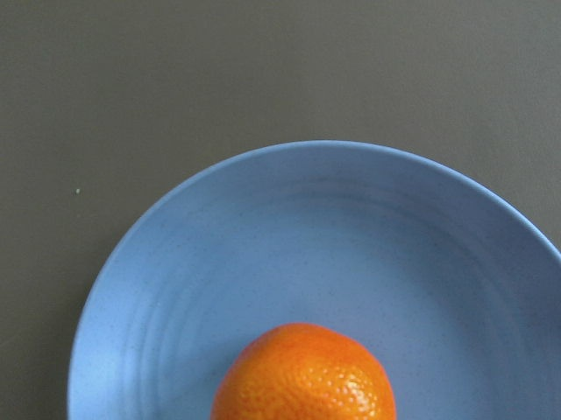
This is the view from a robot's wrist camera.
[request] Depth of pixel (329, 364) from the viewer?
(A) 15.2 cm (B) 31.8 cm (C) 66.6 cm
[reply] (A) 15.2 cm
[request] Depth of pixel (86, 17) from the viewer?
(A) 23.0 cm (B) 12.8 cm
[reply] (A) 23.0 cm
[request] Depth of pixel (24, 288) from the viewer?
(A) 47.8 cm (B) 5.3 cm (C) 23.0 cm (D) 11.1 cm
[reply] (C) 23.0 cm
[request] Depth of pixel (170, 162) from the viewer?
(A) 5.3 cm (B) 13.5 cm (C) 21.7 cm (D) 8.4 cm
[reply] (C) 21.7 cm
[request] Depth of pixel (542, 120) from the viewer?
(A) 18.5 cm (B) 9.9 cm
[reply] (A) 18.5 cm
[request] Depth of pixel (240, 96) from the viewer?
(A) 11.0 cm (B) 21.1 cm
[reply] (B) 21.1 cm
